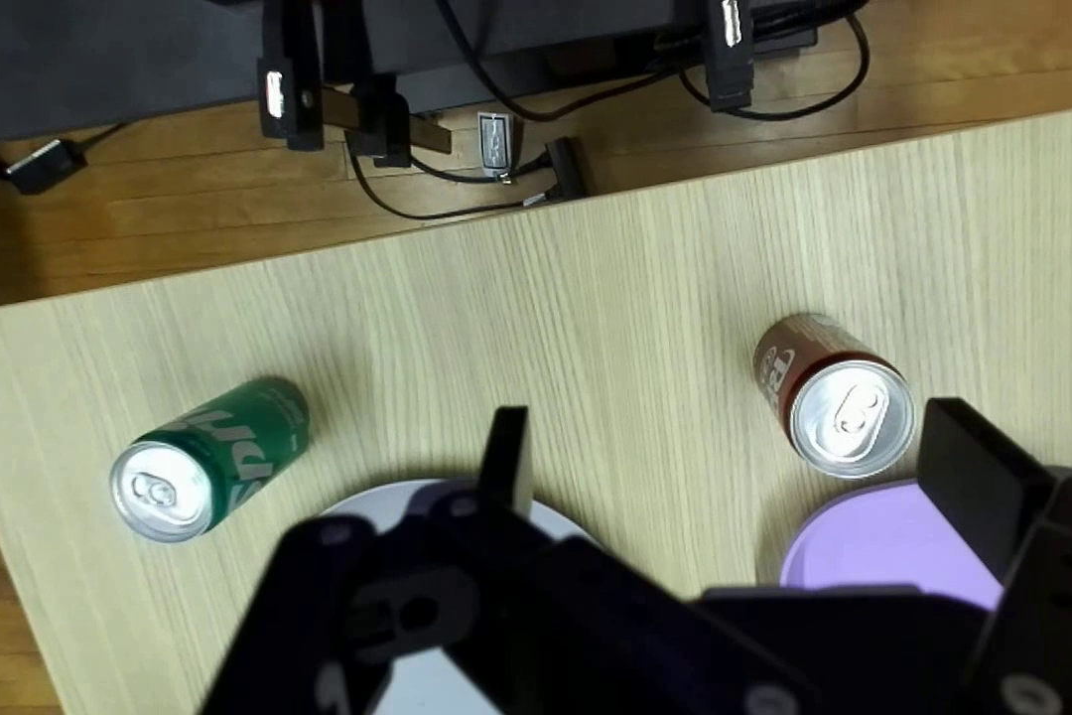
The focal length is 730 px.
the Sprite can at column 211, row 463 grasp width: 6 cm
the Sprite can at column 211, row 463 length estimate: 11 cm
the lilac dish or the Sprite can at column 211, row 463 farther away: the lilac dish
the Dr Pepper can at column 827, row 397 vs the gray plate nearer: the Dr Pepper can
